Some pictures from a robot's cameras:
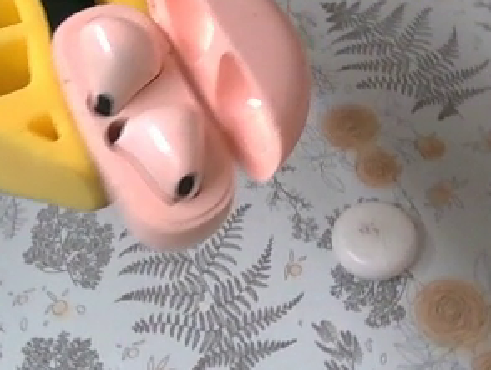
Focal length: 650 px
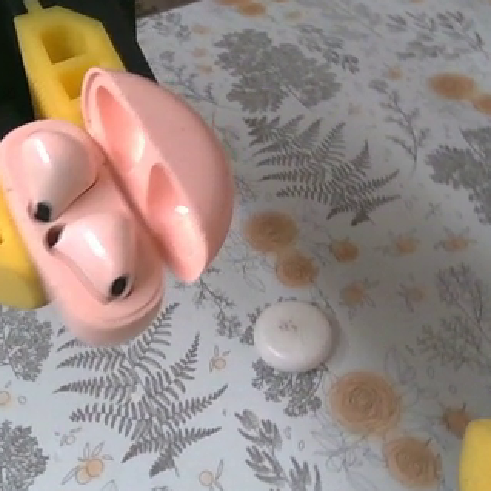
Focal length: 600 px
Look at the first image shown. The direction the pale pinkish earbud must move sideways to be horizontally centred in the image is right.
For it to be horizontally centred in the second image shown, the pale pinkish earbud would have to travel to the right.
